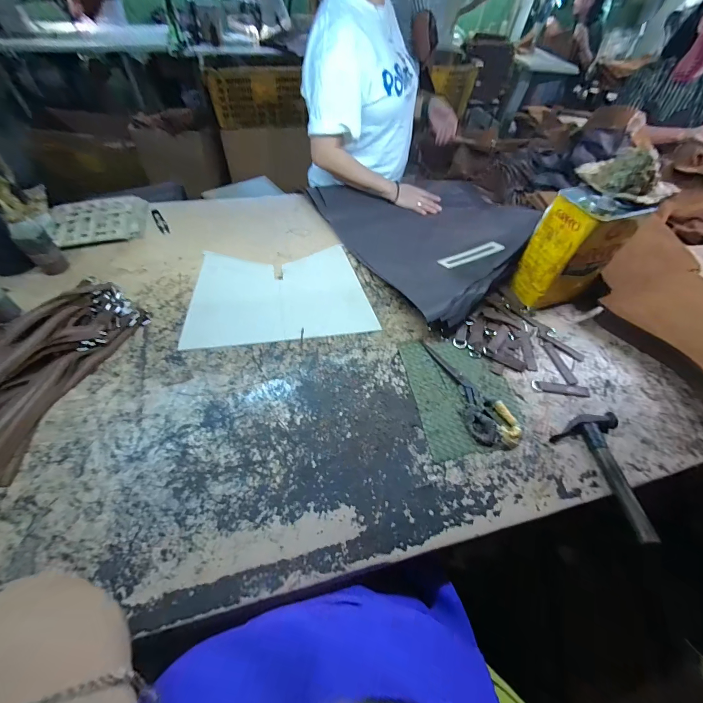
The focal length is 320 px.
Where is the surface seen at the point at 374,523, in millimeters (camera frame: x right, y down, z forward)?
(32, 243, 456)

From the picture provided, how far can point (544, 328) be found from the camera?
2.367ft

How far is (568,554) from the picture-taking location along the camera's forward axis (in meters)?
0.766

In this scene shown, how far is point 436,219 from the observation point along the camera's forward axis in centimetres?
93.4

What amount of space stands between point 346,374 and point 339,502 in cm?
22.0

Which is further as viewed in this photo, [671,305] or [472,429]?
[671,305]

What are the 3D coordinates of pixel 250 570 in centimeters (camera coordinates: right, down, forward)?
(-13.0, 28.0, 41.4)

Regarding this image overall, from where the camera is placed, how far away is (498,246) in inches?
30.81

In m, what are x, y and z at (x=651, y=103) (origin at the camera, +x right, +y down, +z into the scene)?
(1.330, -1.100, 1.434)

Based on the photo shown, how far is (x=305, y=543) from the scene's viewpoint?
0.436m

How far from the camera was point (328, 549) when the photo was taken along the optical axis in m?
0.434

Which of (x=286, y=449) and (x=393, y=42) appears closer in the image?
(x=286, y=449)

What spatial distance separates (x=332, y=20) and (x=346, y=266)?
1.868 feet

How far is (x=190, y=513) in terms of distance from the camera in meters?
0.448

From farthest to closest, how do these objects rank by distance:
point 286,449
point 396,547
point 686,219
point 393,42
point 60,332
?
1. point 686,219
2. point 393,42
3. point 60,332
4. point 286,449
5. point 396,547

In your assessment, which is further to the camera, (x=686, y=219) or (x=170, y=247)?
(x=686, y=219)

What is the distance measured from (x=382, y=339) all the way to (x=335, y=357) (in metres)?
0.107

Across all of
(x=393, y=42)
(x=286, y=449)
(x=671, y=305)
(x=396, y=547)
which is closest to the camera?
(x=396, y=547)

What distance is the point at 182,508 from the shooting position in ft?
1.483

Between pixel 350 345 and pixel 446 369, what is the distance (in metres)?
0.191

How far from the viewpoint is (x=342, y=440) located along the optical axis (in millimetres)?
526

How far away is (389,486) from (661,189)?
0.769 metres

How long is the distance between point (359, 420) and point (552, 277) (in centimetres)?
50.9
